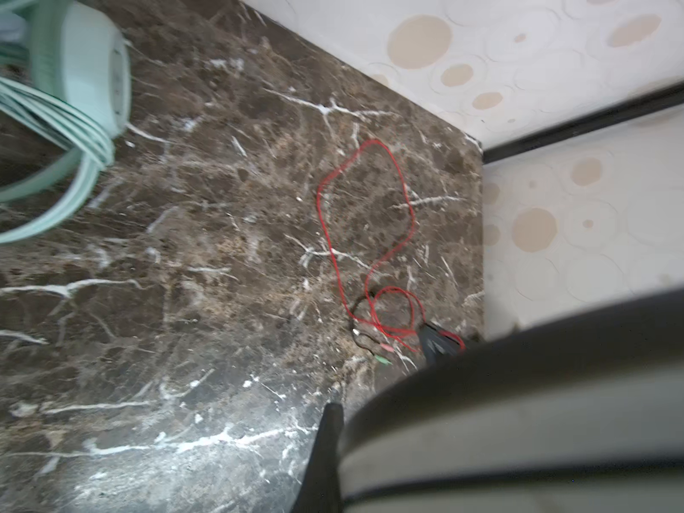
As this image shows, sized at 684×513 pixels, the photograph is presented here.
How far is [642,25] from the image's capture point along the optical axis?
409 millimetres

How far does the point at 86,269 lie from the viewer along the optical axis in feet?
0.977

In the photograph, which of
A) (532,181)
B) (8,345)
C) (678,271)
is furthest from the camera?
(532,181)

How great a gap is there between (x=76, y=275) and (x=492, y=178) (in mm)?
895

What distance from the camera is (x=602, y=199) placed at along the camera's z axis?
0.610 metres

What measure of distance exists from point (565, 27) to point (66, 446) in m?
0.788

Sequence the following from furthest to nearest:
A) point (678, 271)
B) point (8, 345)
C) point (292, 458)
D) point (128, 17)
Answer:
point (678, 271) → point (292, 458) → point (128, 17) → point (8, 345)

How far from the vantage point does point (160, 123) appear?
340mm

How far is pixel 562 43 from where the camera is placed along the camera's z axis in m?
0.450

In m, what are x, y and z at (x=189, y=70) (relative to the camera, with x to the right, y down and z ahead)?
(-0.187, -0.214, 0.359)

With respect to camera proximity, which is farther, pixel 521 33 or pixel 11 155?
pixel 521 33

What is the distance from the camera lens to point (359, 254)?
502mm

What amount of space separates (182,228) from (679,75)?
0.851 metres

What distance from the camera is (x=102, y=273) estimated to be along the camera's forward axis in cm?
30.5

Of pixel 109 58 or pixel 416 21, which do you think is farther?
pixel 416 21

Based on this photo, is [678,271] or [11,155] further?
[678,271]

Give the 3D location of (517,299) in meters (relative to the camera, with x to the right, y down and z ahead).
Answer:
(0.460, 0.105, 0.736)

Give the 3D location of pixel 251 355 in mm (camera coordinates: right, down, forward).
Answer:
(-121, 124, 388)

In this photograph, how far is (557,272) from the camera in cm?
66.9

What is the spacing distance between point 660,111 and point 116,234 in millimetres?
927

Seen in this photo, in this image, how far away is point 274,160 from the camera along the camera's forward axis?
0.418 m

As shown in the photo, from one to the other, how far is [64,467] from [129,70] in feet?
1.263

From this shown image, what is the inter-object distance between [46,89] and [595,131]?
0.901 metres
